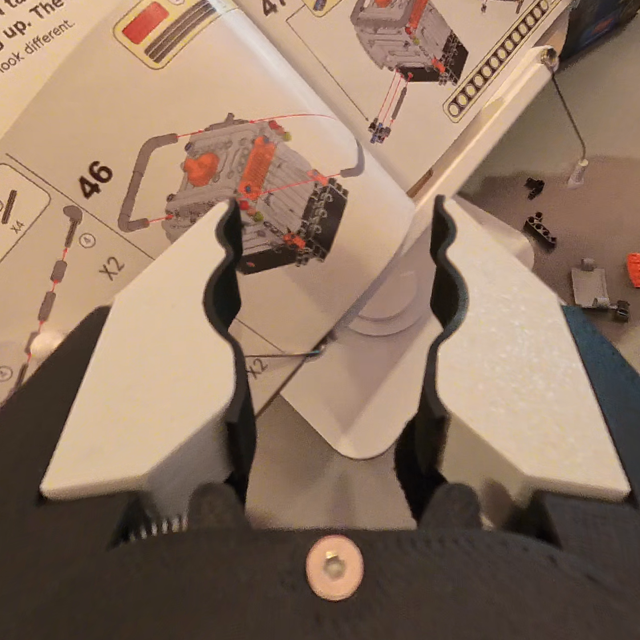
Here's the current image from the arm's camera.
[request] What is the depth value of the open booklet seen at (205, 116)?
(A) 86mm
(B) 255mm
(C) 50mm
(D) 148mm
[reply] (D)
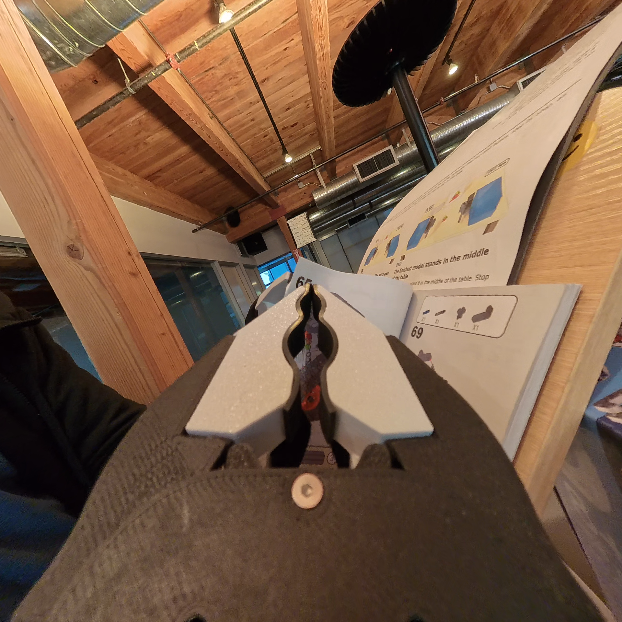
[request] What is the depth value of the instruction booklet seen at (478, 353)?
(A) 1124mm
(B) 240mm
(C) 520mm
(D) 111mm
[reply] (D)
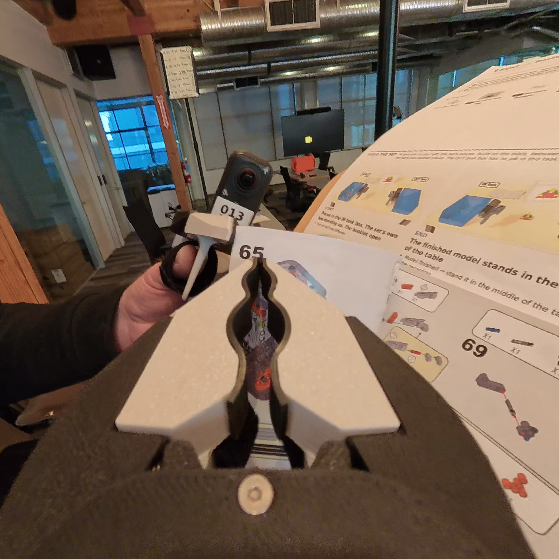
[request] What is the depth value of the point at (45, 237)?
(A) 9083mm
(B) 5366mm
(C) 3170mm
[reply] (C)
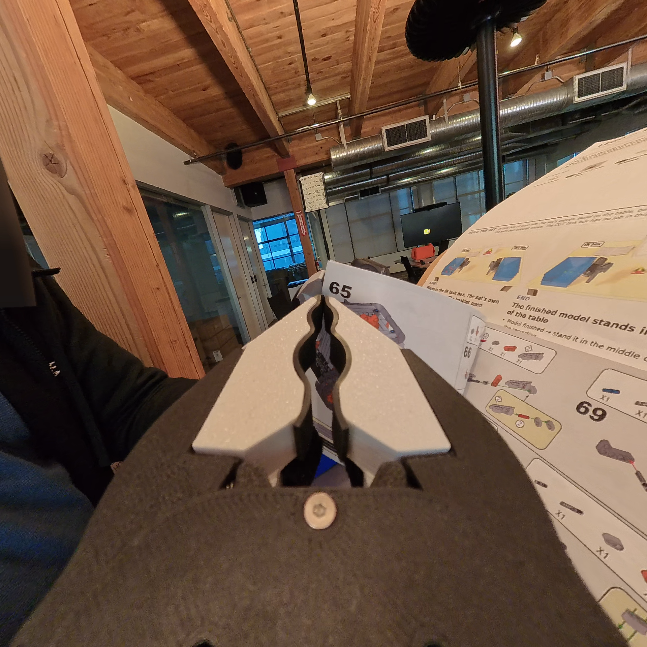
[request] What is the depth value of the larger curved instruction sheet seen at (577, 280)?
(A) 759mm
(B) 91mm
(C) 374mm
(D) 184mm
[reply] (D)
